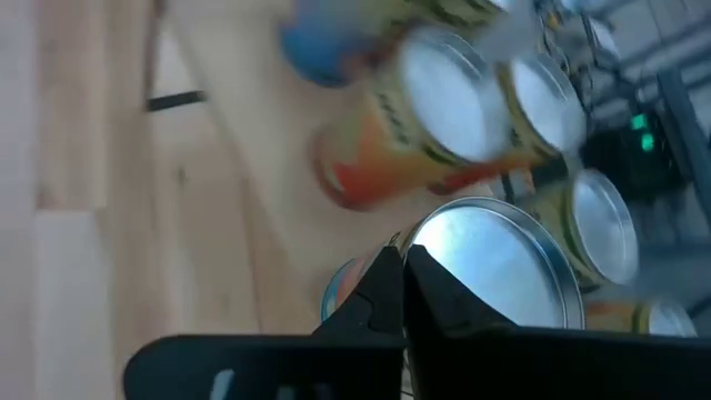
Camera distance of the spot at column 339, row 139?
21.4 cm

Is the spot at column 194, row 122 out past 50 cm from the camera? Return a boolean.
false

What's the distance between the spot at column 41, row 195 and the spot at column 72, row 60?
12.1 cm

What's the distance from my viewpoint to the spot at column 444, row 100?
17.6 cm

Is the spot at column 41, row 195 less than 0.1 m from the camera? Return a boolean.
false

